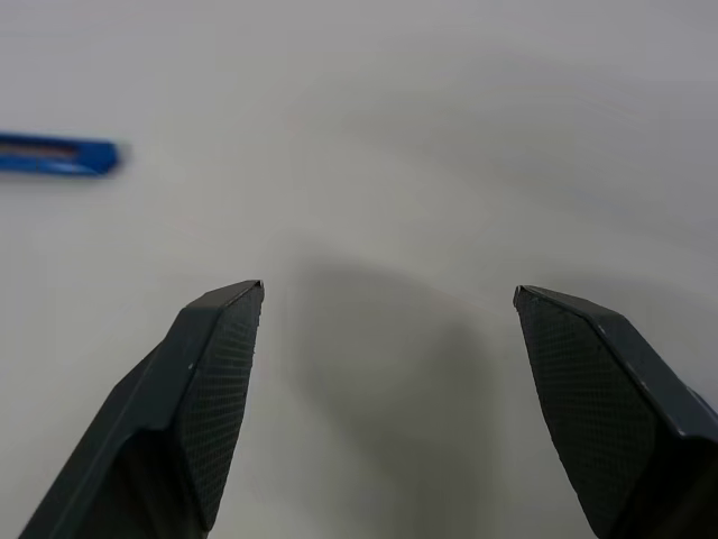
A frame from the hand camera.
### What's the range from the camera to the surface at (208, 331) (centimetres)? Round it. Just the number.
7

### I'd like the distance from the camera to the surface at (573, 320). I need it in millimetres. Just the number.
76

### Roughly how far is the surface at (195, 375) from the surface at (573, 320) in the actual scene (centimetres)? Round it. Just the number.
6

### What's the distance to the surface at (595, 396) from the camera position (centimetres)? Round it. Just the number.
7

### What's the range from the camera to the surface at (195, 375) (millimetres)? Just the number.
62

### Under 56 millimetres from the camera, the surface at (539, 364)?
no

